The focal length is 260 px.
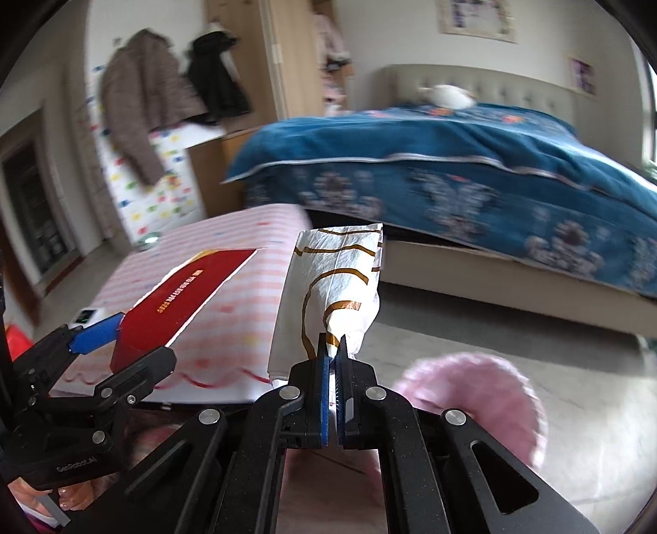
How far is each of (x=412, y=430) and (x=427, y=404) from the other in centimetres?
43.0

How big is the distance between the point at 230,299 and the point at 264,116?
1638mm

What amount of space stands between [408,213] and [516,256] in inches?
11.19

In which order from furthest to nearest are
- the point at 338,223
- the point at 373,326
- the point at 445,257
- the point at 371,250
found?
the point at 373,326 → the point at 338,223 → the point at 445,257 → the point at 371,250

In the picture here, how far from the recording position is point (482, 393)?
1.208ft

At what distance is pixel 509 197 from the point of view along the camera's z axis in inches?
16.95

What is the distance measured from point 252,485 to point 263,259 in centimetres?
37.3

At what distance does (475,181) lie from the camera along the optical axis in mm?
454

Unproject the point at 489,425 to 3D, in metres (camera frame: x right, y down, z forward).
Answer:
(0.305, 0.295, 0.344)

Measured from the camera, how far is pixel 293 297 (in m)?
0.146

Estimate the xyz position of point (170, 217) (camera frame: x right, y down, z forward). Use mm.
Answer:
(-1087, -354, 1514)

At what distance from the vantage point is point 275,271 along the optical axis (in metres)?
0.373

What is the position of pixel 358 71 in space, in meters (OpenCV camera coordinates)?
(0.293, -1.992, 2.041)

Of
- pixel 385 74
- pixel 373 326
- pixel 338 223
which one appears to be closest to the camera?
pixel 338 223

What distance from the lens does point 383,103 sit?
2.150m

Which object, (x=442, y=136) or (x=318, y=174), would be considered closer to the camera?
(x=442, y=136)

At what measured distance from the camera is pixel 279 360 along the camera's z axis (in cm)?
13.5

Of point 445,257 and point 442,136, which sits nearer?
point 442,136

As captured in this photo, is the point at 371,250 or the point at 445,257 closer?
the point at 371,250

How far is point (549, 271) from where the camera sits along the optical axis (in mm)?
476

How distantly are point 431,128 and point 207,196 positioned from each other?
1621mm

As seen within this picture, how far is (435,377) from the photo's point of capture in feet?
1.269

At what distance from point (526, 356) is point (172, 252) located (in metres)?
1.007
